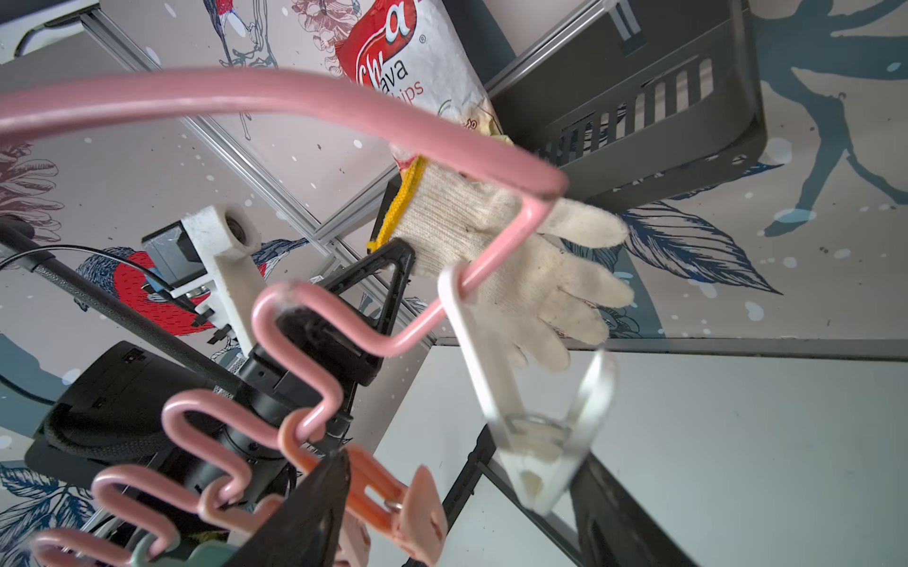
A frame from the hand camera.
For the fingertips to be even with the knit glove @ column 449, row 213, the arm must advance 14.1 centimetres.
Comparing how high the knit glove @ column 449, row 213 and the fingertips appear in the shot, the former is higher.
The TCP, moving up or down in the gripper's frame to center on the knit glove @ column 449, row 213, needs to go 3.1 centimetres up.
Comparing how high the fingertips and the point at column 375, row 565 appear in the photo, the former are higher.
